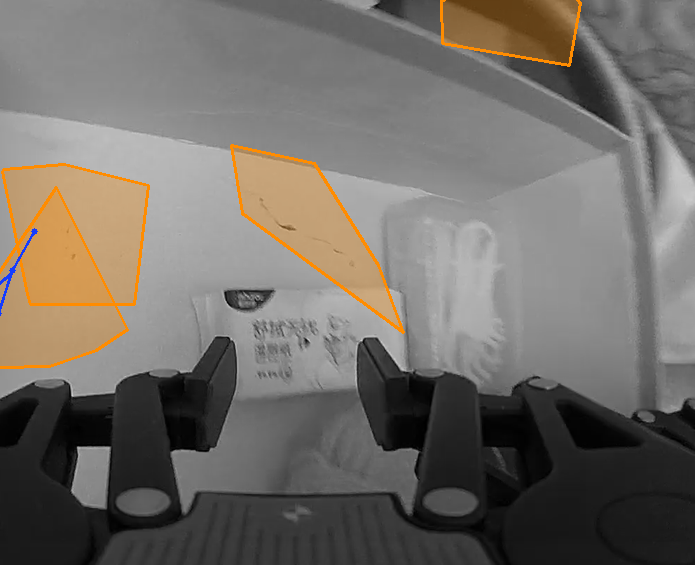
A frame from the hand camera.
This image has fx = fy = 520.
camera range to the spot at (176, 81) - 163 millimeters
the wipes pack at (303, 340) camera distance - 205 millimeters
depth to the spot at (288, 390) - 198 millimeters
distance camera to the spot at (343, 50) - 148 millimeters
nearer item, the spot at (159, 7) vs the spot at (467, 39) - the spot at (159, 7)
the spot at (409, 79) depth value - 164 millimeters
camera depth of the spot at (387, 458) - 177 millimeters
